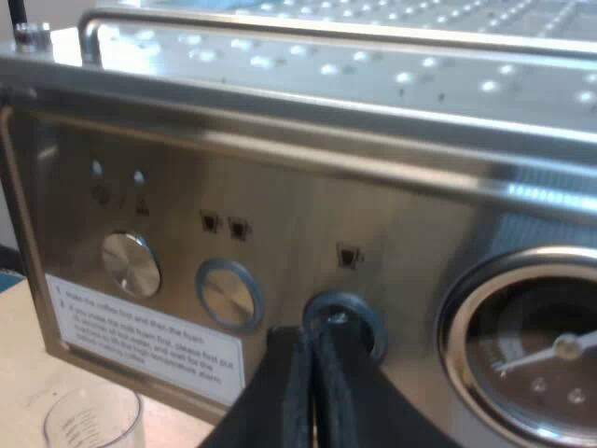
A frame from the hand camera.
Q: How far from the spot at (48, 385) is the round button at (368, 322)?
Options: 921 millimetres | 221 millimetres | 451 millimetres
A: 451 millimetres
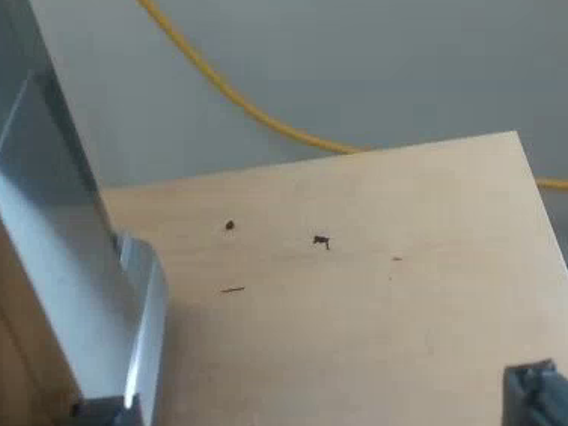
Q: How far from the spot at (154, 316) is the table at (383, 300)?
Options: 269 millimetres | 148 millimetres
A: 148 millimetres
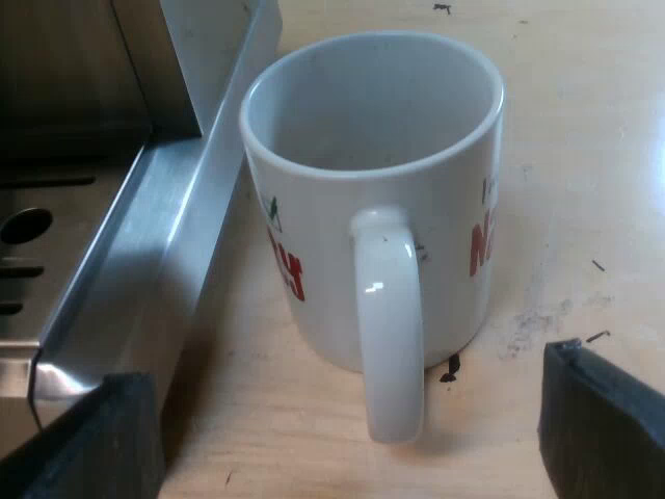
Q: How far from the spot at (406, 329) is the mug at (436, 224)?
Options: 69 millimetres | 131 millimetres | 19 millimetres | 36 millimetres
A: 36 millimetres
